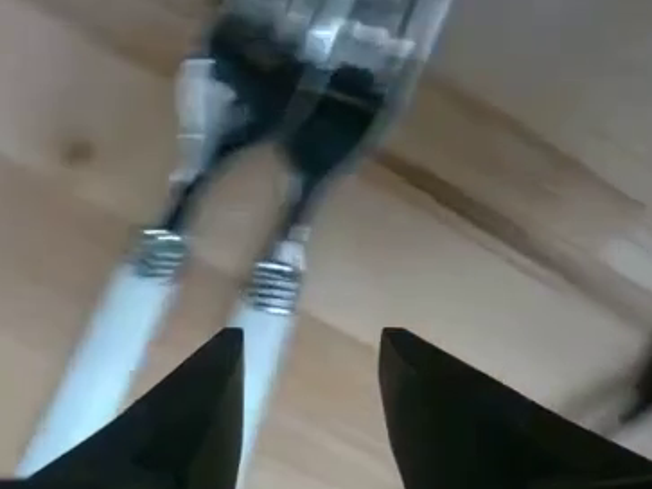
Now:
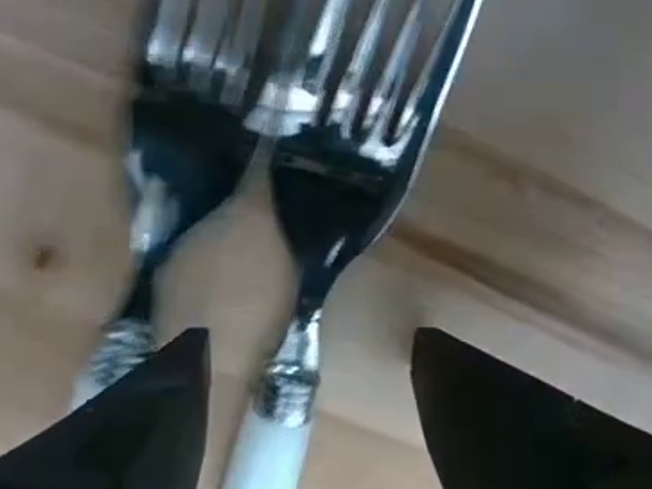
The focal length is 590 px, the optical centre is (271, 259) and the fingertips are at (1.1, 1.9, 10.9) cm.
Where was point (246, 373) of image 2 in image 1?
[240, 269]
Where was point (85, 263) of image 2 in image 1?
[113, 160]
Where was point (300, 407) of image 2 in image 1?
[287, 302]
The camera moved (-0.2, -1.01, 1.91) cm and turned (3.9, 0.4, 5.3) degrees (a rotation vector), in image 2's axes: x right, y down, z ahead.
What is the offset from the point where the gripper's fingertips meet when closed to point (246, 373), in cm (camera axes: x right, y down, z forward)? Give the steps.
In image 1: (240, 269)
Lens distortion: small
With the camera's turn undone = (240, 269) rotated by (-3.9, -0.4, -5.3) degrees = (239, 312)
Disparity in y = 312 - 373 = -61 px
Pixels from centre = 312 - 259 = 53 px
Depth = (focal length * move down - pixels from centre * move ahead) / disparity = (590 * (-1.01) - 53 * 1.91) / (-61) = (-595.9 - 101.23) / (-61) = -697.13 / (-61) = 11.4 cm
Right of the camera = (x - centre x) * depth / focal length = (246 - 271) * 11.4 / 590 = -0.5 cm
Down from the camera = (y - centre y) * depth / focal length = (373 - 259) * 11.4 / 590 = 2.2 cm
From the fingertips = (right, down, depth) - fingertips = (-0.5, 2.2, 11.4) - (1.1, 1.9, 10.9) = (-1.6, 0.3, 0.5) cm
If I closed now, would that point be between the fingertips? yes
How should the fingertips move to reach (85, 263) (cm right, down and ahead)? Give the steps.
In image 1: (113, 160)
Lens distortion: small
With the camera's turn undone = (113, 160) rotated by (-3.9, -0.4, -5.3) degrees = (103, 216)
Disparity in y = 216 - 263 = -47 px
Pixels from centre = 216 - 259 = -43 px
Depth = (focal length * move down - pixels from centre * move ahead) / disparity = (590 * (-1.01) - (-43) * 1.91) / (-47) = (-595.9 - (-82.13)) / (-47) = -513.77 / (-47) = 10.9 cm
Right of the camera = (x - centre x) * depth / focal length = (85 - 271) * 10.9 / 590 = -3.4 cm
Down from the camera = (y - centre y) * depth / focal length = (263 - 259) * 10.9 / 590 = 0.1 cm
From the fingertips = (right, down, depth) - fingertips = (-3.4, 0.1, 10.9) - (1.1, 1.9, 10.9) = (-4.5, -1.8, 0.0) cm
If I closed now, would that point be between the fingertips? maybe
